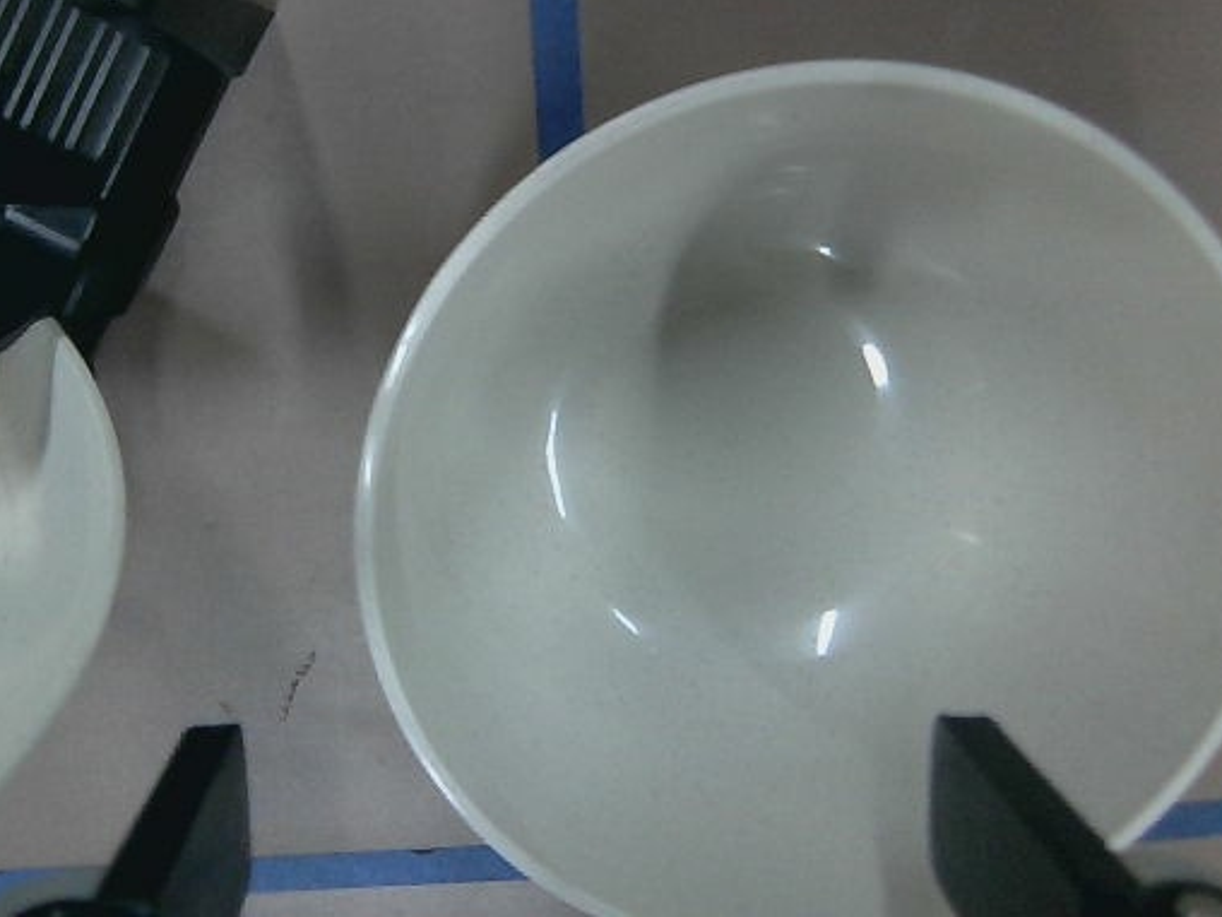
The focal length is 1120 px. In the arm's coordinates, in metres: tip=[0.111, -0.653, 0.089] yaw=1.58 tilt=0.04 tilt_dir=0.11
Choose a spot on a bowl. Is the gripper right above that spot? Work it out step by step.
Bowl: at (816, 422)
Going straight down, the gripper lands at: (553, 550)
Gap right in the picture ~ 0.059 m
Gap up in the picture ~ 0.025 m
Picture right, in the arm's axes = (cos(yaw), sin(yaw)) = (cos(1.58), sin(1.58)) = (-0.009, 1.000)
Picture up, in the arm's axes = (-sin(yaw), cos(yaw)) = (-1.000, -0.009)
Move = gap right * picture right + gap up * picture up = 0.059 * (-0.009, 1.000) + 0.025 * (-1.000, -0.009) = (-0.026, 0.059) m
Goal = tip + move = (0.111, -0.653) + (-0.026, 0.059) = (0.085, -0.594) m
Distance to move = sqrt((-0.026)**2 + 0.059**2) = 0.064 m
Lined up (within 0.02 m)? 0.064 >= 0.02, so no
